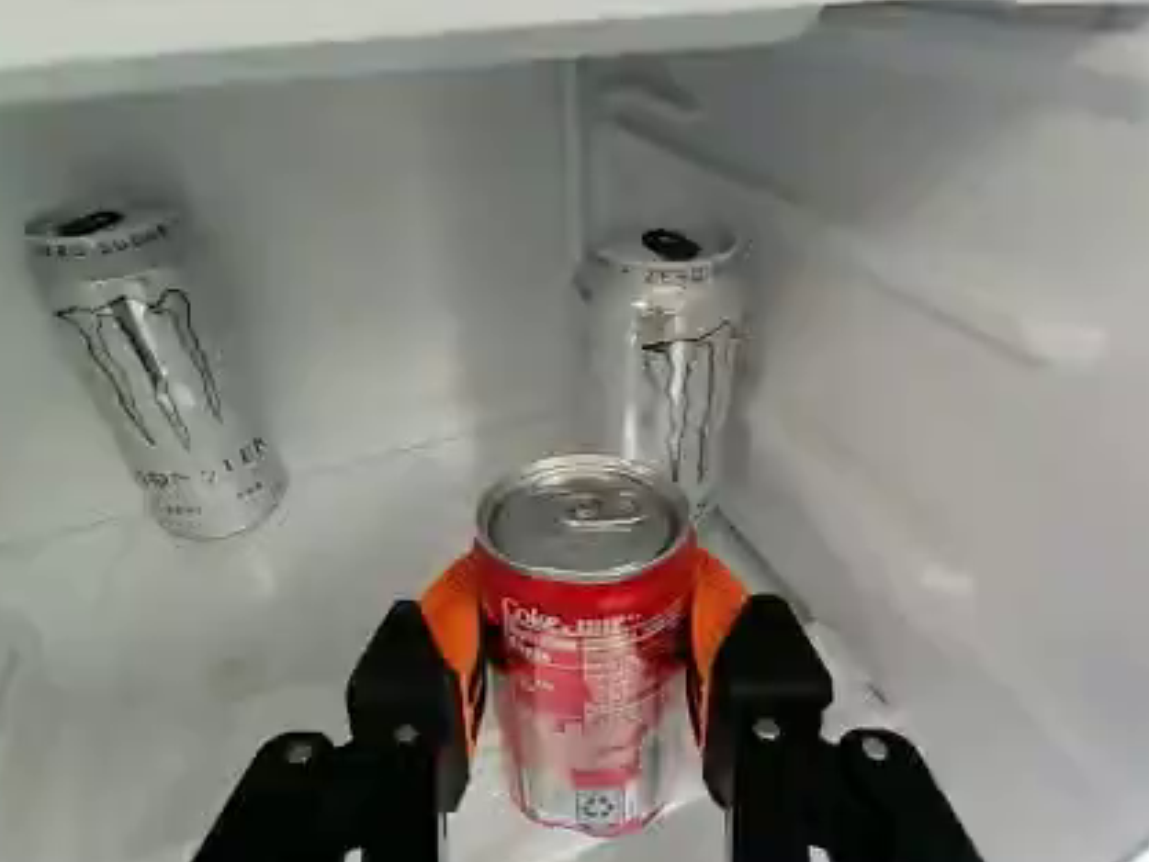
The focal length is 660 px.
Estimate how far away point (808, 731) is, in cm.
12.6
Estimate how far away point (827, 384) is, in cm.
24.3
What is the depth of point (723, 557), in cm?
32.1
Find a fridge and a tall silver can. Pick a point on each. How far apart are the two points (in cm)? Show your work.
Fridge: at (1040, 67), depth ≈ 15.1 cm
Tall silver can: at (122, 298), depth ≈ 25.5 cm
Gap across the image ≈ 28.6 cm
Depth gap = 25.5 - 15.1 = 10.4 cm
Straight-line distance = √(gap across the image² + depth gap²) = √(28.6² + 10.4²) = 30.4 cm
